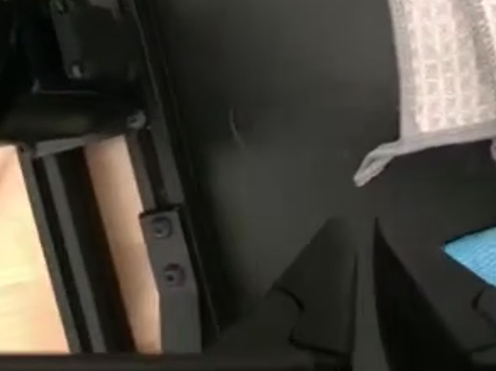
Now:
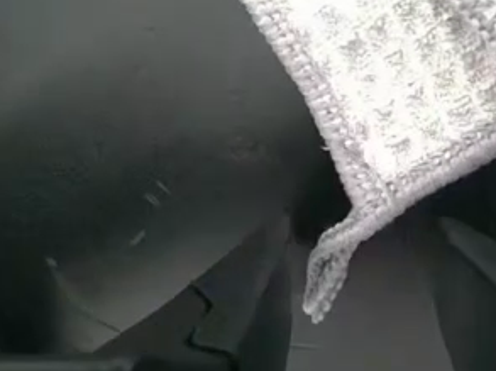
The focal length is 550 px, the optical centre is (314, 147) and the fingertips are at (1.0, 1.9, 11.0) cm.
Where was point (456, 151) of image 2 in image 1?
[457, 131]
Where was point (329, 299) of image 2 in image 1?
[373, 171]
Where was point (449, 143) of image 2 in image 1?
[456, 126]
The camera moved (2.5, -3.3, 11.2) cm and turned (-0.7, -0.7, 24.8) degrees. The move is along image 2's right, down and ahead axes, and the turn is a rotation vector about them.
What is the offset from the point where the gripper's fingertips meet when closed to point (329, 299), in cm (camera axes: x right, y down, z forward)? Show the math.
Match in image 1: (373, 171)
Lens distortion: small
Corrected for the turn = (373, 171) rotated by (0.7, 0.7, -24.8) degrees = (383, 136)
Shift in y = 136 − 299 = -163 px
Pixels from centre = 136 − 147 = -11 px
Depth = (focal length × move down − pixels from centre × move ahead) ÷ shift = (550 × (-3.3) − (-11) × 11.2) ÷ (-163) = (-1815 − (-123.2)) ÷ (-163) = -1691.8 ÷ (-163) = 10.4 cm
Right of the camera = (x − centre x) × depth ÷ focal length = (329 − 314) × 10.4 ÷ 550 = 0.3 cm
Down from the camera = (y − centre y) × depth ÷ focal length = (299 − 147) × 10.4 ÷ 550 = 2.9 cm
From the fingertips = (right, down, depth) − fingertips = (0.3, 2.9, 10.4) − (1.0, 1.9, 11.0) = (-0.7, 1.0, -0.6) cm
Is that point where the fingertips would close? yes
